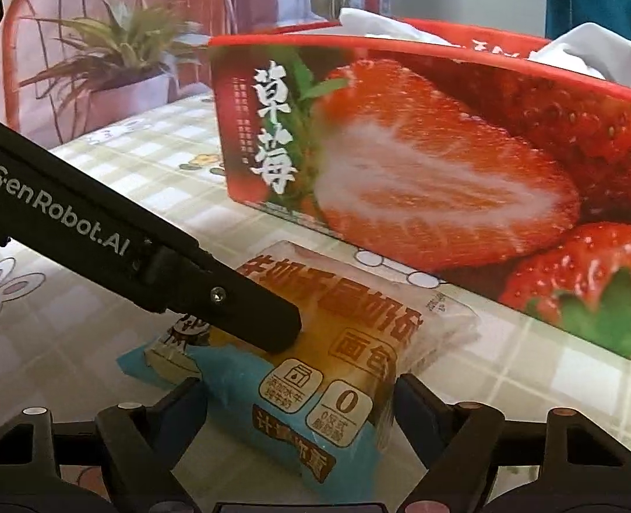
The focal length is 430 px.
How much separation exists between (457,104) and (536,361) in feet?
0.419

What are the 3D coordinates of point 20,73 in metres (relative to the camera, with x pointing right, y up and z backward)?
(-0.397, 0.257, -0.455)

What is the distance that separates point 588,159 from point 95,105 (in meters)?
0.626

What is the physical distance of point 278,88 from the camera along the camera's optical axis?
249 millimetres

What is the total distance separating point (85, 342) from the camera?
21.0cm

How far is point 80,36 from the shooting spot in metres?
0.499

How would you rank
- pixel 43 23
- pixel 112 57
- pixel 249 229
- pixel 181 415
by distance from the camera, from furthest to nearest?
pixel 112 57
pixel 43 23
pixel 249 229
pixel 181 415

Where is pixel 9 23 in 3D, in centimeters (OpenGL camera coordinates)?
(-40.0, 32.0, -41.0)

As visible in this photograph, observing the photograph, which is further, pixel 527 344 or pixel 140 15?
pixel 140 15

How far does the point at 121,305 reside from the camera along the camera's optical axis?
0.235 metres

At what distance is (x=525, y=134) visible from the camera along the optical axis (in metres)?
0.171

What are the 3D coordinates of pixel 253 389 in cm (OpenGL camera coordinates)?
(-2.0, -4.3, -13.6)

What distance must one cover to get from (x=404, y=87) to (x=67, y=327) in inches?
8.80

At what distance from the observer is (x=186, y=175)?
0.387m

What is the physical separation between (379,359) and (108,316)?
168 mm

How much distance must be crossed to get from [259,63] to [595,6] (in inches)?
15.38

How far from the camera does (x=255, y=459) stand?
0.154 metres

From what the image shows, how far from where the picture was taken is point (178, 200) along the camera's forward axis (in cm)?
34.3

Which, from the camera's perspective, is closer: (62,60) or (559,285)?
(559,285)

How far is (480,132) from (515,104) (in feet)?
0.073

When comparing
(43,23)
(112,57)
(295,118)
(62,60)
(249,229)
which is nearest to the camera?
(295,118)

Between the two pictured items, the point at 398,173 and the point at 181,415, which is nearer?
the point at 181,415

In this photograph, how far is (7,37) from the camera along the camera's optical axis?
418 mm
